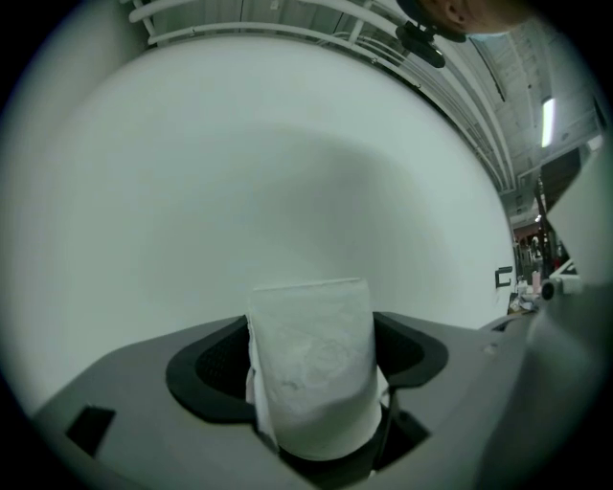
Q: Need depth of pixel (428, 254) from the camera.
1) 14 cm 2) 35 cm 3) 22 cm 4) 8 cm
A: 3
Q: How much further from the camera does pixel (323, 189) appear to be than pixel (262, 266)?
1) 4 cm 2) 2 cm 3) 1 cm
A: 1
Q: what's the real distance pixel (262, 266) to pixel (323, 189)
1) 6 cm 2) 12 cm 3) 23 cm 4) 46 cm
A: 2
Q: Of pixel (356, 248) and pixel (221, 244), which one is farther from the camera?
1) pixel (356, 248) 2) pixel (221, 244)
A: 1
Q: Of the two, pixel (197, 283) and pixel (219, 185), which one is farther back?
1) pixel (197, 283) 2) pixel (219, 185)
A: 2
